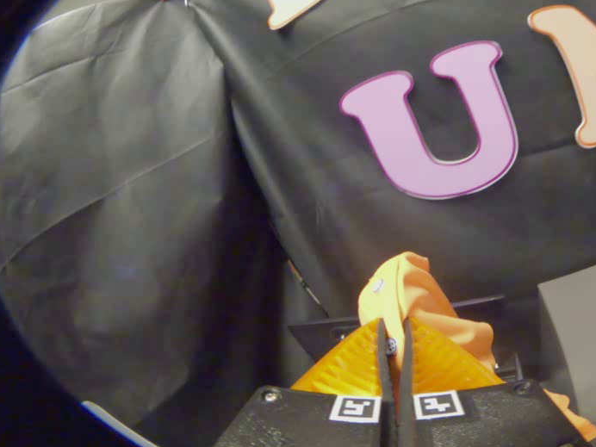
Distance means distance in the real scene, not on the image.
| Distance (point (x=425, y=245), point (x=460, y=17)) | 47.3 cm |
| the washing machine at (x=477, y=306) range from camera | 30.5 cm |
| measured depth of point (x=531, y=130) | 28.9 cm |
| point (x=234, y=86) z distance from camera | 53.5 cm |
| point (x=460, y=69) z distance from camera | 30.6 cm |
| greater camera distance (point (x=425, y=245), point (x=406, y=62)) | Point (x=425, y=245) |
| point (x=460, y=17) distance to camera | 26.6 cm |
